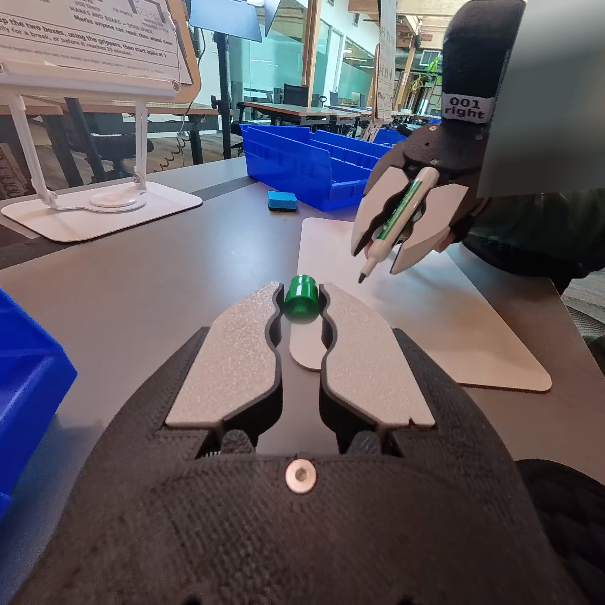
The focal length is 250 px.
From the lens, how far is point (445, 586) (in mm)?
38

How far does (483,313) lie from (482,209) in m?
0.114

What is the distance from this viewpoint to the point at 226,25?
2.052 feet

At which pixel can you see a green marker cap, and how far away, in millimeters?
[301,298], 121 millimeters

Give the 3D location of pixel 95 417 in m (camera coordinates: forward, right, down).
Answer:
(0.158, -0.129, 0.072)

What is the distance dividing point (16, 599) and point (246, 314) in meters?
0.077

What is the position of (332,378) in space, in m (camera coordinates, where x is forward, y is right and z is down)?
(0.075, 0.009, 0.022)

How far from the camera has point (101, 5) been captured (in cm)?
28.6

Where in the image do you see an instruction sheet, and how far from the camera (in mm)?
[95,38], 283 mm

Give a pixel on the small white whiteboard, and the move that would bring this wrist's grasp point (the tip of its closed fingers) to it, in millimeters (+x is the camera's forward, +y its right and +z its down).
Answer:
(424, 327), offset (112, 124, 35)

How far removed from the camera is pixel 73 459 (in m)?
0.140

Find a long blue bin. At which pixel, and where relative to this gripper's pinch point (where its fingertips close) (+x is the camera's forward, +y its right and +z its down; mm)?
(310, 163), offset (309, 15, -240)

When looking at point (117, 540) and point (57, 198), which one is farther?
point (57, 198)

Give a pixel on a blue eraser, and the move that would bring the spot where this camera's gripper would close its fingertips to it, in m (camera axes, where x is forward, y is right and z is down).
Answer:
[281, 199], offset (0.309, -0.036, -0.175)

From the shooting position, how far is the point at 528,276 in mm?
370

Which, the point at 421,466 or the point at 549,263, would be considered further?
the point at 549,263

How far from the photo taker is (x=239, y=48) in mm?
4960

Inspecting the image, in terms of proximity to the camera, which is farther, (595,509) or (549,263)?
(549,263)

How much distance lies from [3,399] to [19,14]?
35.7cm

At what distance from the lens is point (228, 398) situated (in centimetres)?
6.9

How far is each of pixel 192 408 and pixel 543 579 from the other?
0.074 m

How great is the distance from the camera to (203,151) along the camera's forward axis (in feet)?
12.196
